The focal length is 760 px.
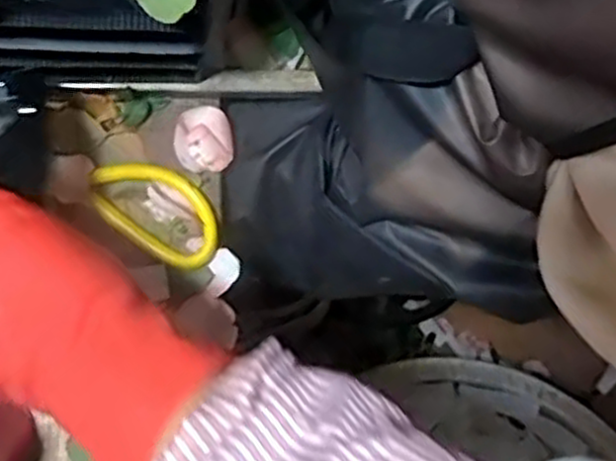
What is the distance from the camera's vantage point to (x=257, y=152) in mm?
514

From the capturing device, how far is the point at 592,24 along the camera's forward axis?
9.07 inches

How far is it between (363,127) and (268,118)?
10.2 cm

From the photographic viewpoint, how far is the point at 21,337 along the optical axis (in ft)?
1.063

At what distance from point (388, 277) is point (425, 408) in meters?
0.441

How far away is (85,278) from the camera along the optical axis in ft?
1.110

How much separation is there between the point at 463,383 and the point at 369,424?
2.319 ft

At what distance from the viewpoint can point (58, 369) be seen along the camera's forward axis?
0.317 metres

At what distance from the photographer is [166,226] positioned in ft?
1.611

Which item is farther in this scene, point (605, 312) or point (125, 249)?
point (125, 249)

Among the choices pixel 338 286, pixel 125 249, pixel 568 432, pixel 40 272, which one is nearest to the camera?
pixel 40 272

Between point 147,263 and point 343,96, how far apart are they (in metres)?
0.163

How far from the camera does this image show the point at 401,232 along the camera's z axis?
0.471m

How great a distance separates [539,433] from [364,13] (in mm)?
682

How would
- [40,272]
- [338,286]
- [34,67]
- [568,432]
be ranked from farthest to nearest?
[568,432] > [338,286] > [34,67] > [40,272]

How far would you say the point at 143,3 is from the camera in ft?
1.143

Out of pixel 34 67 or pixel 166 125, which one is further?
pixel 166 125

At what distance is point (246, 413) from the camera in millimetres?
274

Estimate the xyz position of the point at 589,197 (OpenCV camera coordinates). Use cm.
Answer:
(9.8, -1.3, 28.3)

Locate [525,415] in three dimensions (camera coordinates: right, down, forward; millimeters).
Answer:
(248, 208, 964)

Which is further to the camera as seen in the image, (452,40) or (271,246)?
(271,246)

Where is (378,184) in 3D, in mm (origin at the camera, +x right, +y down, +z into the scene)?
(40, -28, 453)

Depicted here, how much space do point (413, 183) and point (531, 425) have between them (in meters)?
0.609
